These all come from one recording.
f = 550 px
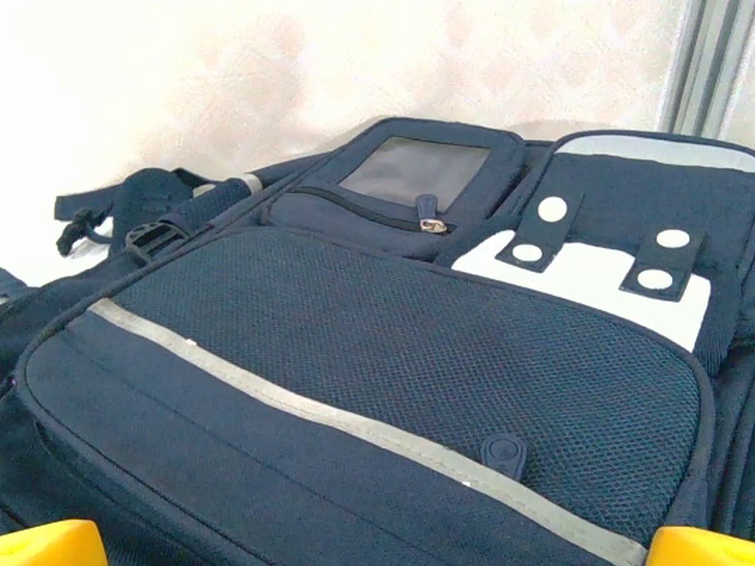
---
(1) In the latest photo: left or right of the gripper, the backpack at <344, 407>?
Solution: left
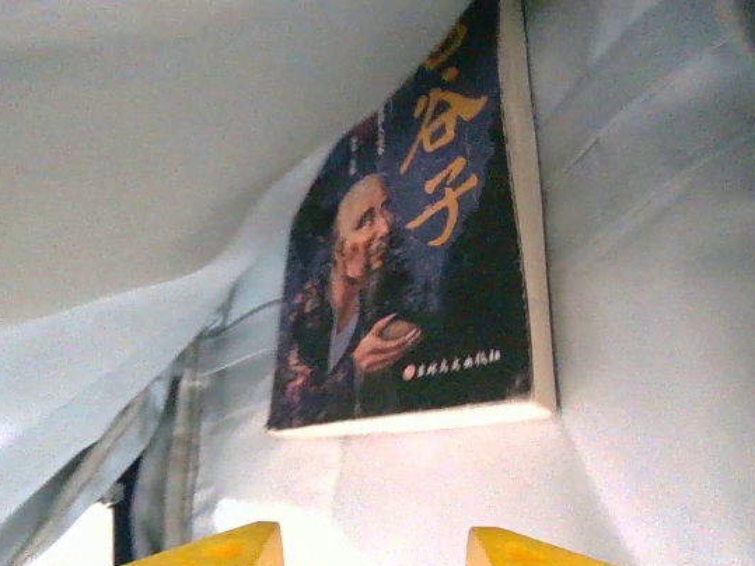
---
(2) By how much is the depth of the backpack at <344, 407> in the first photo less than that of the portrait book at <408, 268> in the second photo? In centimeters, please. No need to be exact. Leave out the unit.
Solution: 3
